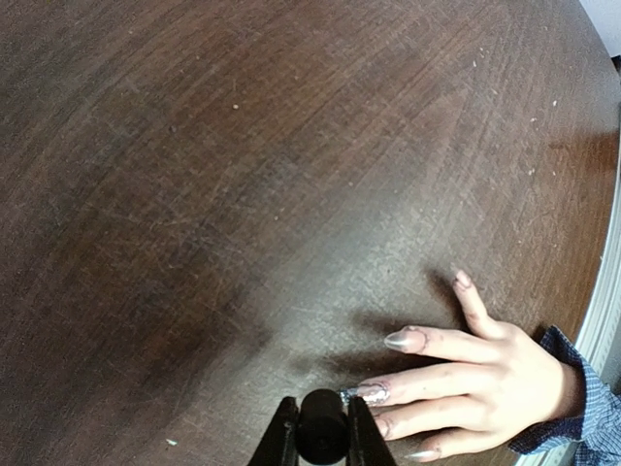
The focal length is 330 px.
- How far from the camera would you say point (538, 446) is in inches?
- Roughly 6.9 in.
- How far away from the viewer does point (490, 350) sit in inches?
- The camera is 6.3 in from point (490, 350).
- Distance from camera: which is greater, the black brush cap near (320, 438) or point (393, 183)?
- Point (393, 183) is further.
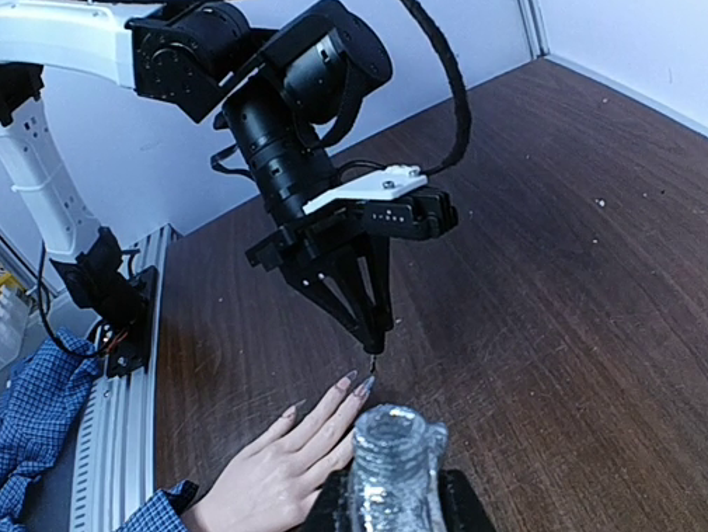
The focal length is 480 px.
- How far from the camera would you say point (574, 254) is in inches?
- Roughly 16.1 in.
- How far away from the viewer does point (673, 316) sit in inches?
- The camera is 12.7 in from point (673, 316).
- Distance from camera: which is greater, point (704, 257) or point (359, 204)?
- Point (704, 257) is further.
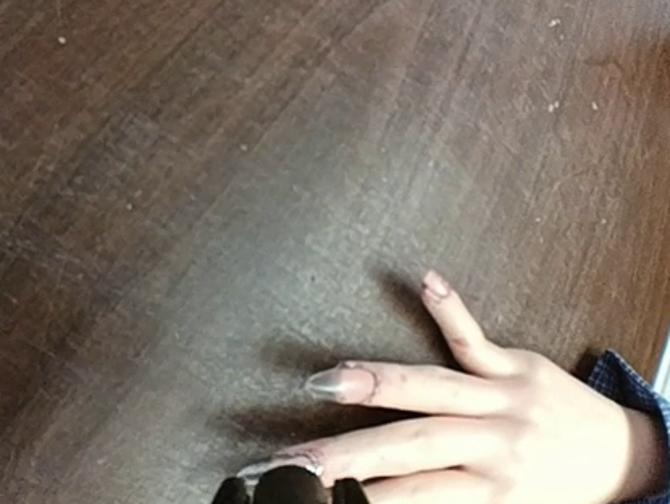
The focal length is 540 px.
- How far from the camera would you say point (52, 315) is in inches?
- Roughly 5.0 in.
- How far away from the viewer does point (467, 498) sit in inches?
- The camera is 6.7 in from point (467, 498).
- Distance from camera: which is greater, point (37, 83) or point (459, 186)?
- Point (459, 186) is further.
